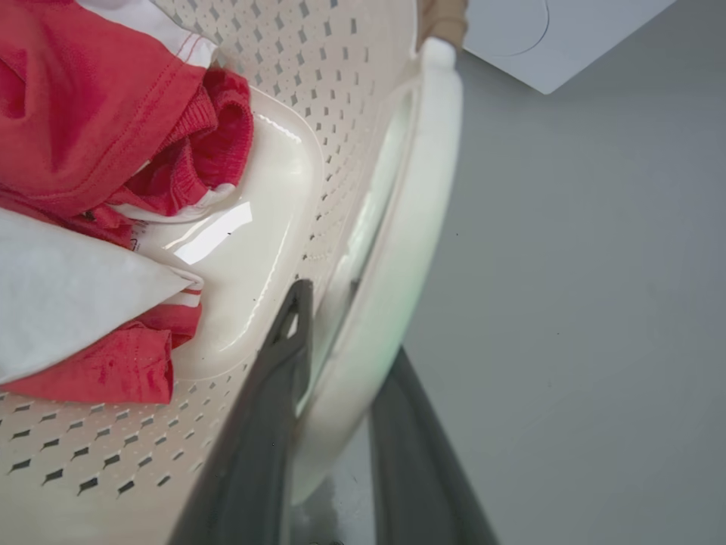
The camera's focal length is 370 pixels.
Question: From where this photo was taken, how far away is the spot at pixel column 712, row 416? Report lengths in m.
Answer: 0.487 meters.

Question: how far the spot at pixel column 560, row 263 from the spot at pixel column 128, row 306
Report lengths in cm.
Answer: 45.6 centimeters.

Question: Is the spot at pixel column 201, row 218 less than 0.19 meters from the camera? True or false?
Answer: False.

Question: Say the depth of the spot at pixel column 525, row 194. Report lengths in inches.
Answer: 18.4 inches.

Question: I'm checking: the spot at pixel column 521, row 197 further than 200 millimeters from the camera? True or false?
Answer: True.

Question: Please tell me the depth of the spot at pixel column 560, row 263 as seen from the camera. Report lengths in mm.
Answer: 468 millimeters.

